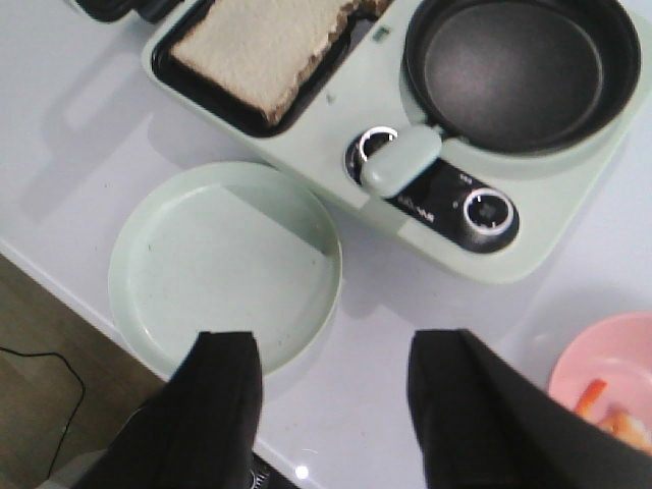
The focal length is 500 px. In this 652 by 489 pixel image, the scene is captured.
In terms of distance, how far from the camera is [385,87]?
38.5 centimetres

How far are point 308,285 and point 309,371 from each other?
65 mm

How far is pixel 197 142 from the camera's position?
452mm

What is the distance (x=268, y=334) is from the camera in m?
0.389

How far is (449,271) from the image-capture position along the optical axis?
0.351 meters

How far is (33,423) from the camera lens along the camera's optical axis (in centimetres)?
115.6

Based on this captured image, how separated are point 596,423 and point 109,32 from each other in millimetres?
535

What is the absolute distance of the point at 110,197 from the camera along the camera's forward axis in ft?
1.452

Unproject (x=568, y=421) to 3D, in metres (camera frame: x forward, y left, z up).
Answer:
(0.077, -0.037, -0.029)

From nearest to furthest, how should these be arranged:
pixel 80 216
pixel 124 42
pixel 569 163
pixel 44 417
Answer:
1. pixel 569 163
2. pixel 80 216
3. pixel 124 42
4. pixel 44 417

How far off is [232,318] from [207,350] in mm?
299

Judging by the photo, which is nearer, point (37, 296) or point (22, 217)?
point (22, 217)

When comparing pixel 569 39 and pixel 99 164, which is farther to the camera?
pixel 99 164

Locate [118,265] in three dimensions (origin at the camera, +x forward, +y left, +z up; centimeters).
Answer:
(40.5, 16.4, -2.6)

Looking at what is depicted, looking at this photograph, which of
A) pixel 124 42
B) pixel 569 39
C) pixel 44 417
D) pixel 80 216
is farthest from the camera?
pixel 44 417

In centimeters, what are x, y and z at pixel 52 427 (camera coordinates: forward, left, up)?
(115.0, 61.5, -44.3)

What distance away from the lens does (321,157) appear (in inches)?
14.64

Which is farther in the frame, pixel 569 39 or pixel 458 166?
pixel 569 39

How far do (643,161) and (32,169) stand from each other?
526mm

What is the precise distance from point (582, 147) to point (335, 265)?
0.644 ft

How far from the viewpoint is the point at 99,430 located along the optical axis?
3.732ft

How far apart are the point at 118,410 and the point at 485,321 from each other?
1.018 m

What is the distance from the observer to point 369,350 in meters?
0.385
